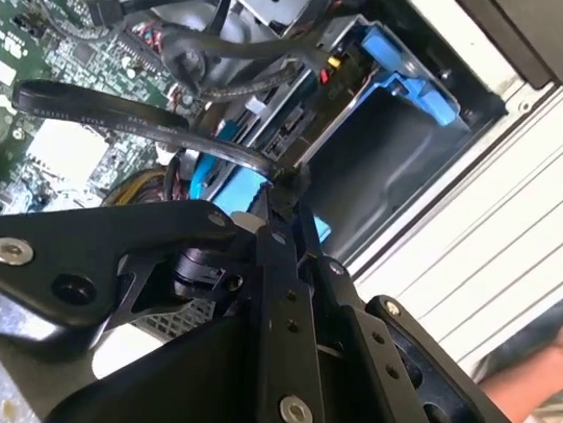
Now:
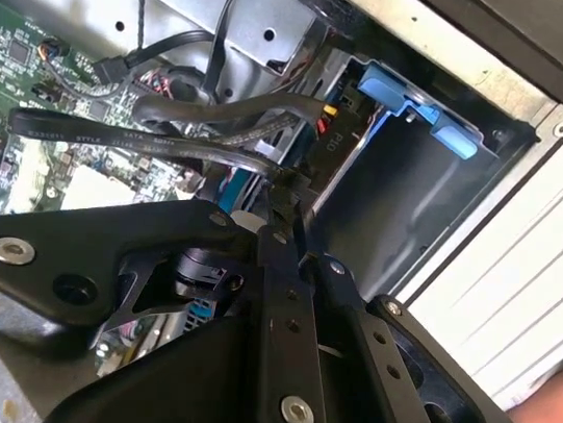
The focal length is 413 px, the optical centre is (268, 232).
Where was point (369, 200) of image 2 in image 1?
[342, 174]
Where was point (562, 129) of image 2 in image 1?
[526, 106]
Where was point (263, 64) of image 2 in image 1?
[266, 23]
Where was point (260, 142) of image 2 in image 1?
[253, 99]
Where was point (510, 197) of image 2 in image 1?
[477, 163]
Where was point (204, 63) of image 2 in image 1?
[197, 25]
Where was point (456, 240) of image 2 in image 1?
[427, 198]
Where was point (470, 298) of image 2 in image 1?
[414, 289]
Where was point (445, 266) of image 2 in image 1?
[415, 222]
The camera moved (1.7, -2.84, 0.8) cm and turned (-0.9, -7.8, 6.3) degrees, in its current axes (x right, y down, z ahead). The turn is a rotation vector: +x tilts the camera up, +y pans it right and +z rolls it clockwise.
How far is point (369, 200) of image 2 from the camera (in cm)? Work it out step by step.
Same point in image 1: (342, 174)
Lens distortion: small
With the camera's turn undone = (342, 174) rotated by (0.9, 7.8, -6.3) degrees = (394, 154)
Parallax in y = 154 - 200 = -46 px
Pixels from centre = 154 - 232 = -78 px
Depth = (focal length * move down - pixels from centre * move ahead) / parallax = (413 * (-2.84) - (-78) * 0.8) / (-46) = (-1172.92 - (-62.4)) / (-46) = -1110.52 / (-46) = 24.1 cm
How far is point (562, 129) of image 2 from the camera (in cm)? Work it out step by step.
Same point in image 1: (526, 106)
Lens distortion: small
With the camera's turn undone = (526, 106) rotated by (0.9, 7.8, -6.3) degrees = (595, 52)
Parallax in y = 52 - 129 = -77 px
Pixels from centre = 52 - 232 = -180 px
Depth = (focal length * move down - pixels from centre * move ahead) / parallax = (413 * (-2.84) - (-180) * 0.8) / (-77) = (-1172.92 - (-144)) / (-77) = -1028.92 / (-77) = 13.4 cm
